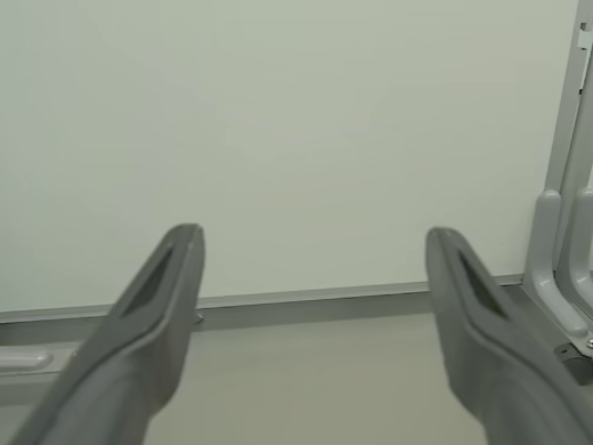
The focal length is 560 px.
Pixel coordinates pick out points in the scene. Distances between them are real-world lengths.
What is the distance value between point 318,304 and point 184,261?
920 millimetres

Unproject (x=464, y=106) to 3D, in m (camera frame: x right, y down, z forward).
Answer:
(0.243, -0.167, 0.806)

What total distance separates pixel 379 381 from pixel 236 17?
549 mm

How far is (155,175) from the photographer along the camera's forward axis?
78.9 cm

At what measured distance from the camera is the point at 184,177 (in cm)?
79.6

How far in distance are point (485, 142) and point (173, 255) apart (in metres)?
0.808

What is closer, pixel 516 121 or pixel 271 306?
pixel 516 121

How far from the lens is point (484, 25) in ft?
2.499

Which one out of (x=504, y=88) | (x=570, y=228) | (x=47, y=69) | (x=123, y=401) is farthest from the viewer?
(x=570, y=228)

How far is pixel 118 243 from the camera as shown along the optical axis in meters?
0.827

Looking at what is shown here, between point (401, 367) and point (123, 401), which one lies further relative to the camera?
point (401, 367)

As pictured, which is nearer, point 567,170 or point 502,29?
point 502,29

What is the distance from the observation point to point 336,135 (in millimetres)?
799

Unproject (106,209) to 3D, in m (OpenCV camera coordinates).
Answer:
(-0.272, -0.019, 0.802)

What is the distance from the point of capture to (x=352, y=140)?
2.647 ft

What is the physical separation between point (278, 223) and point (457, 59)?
34.7 centimetres

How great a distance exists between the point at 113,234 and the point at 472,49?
0.576m

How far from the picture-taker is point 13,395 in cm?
77.4

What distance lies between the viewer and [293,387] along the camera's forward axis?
821mm

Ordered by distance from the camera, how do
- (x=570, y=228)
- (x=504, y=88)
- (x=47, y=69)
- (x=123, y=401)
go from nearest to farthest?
(x=123, y=401) → (x=47, y=69) → (x=504, y=88) → (x=570, y=228)

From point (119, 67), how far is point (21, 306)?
401 millimetres

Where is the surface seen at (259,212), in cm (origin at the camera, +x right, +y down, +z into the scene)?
(-5.5, -1.4, 83.5)

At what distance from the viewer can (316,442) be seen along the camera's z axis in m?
0.729
